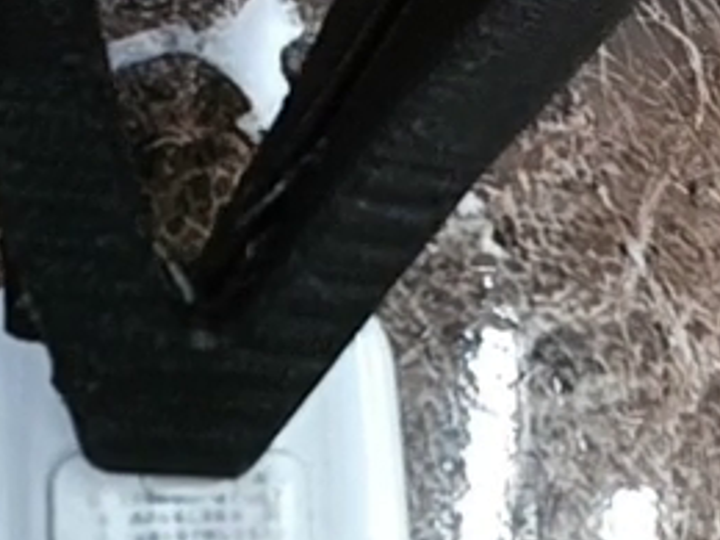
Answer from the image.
What's the depth to the spot at column 261, row 300, in m? Roughly is fine. Tell me briefly.
Depth: 0.07 m.
When you look at this picture and think about how far things are from the camera, which would you say is nearer, the spot at column 101, row 411 or the spot at column 635, row 106? Tell me briefly.
The nearer one is the spot at column 101, row 411.
Depth to the spot at column 621, row 109, please. Use m. Roughly is fine. Tell me briefly.
About 0.15 m.
From where this photo was taken, how far away is the spot at column 206, row 272, in m? Roughly is fine. Tell me briefly.
Somewhere near 0.08 m.
